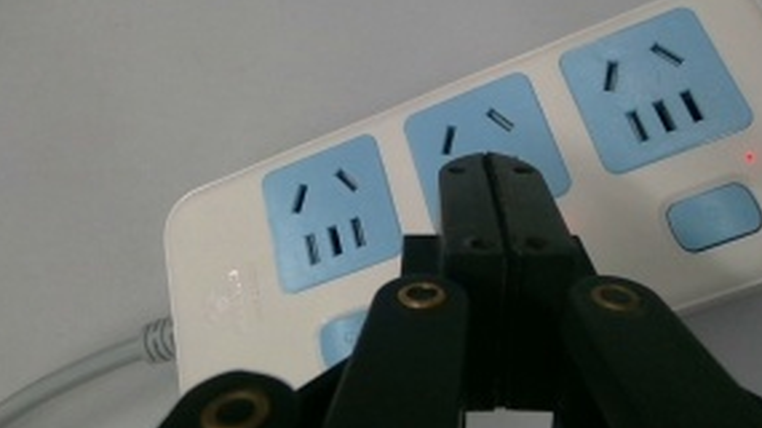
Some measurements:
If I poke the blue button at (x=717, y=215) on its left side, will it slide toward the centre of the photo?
no
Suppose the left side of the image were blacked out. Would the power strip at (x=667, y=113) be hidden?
no
